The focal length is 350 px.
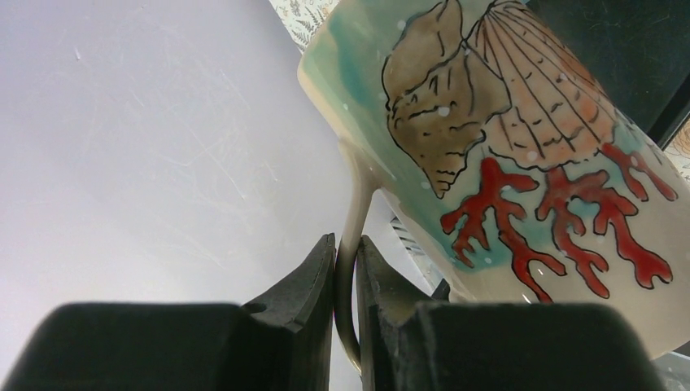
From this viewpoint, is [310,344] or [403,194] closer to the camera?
[310,344]

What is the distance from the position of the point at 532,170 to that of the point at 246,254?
56.8 centimetres

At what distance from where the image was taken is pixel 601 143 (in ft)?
0.34

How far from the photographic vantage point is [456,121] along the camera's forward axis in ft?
0.36

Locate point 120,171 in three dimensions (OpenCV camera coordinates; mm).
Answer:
(-340, -42, 521)

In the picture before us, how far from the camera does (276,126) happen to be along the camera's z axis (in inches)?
24.76

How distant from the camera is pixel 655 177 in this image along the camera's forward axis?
0.10 meters

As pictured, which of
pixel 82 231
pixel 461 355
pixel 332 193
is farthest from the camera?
pixel 332 193

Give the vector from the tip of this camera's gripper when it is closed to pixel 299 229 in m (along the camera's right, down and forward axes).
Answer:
(-0.091, 0.037, 0.508)

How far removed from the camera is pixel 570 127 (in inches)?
4.18

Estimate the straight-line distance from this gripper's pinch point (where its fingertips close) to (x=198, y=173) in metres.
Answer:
0.49

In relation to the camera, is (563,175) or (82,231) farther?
(82,231)

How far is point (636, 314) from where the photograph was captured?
0.331 feet

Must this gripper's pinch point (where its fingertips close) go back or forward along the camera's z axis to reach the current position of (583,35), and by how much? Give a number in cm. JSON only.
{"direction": "forward", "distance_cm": 11.2}

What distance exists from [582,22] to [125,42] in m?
0.57

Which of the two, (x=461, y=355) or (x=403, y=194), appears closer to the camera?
(x=461, y=355)

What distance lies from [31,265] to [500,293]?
608mm

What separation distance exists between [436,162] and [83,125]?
568 mm

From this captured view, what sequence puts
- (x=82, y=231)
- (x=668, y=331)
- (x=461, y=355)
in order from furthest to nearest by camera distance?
(x=82, y=231), (x=668, y=331), (x=461, y=355)

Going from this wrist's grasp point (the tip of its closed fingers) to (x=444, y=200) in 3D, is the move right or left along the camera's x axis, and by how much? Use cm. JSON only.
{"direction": "right", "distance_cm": 3.2}

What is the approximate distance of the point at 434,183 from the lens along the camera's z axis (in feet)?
0.37

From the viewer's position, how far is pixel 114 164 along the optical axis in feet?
1.69

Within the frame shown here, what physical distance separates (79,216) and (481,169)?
579 millimetres

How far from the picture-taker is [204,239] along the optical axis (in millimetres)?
581

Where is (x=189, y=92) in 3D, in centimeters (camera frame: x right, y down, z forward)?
(-25.5, -17.1, 56.0)

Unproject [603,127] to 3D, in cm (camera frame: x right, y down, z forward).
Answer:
(7.7, -2.2, 10.5)

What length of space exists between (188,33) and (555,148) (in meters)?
0.60
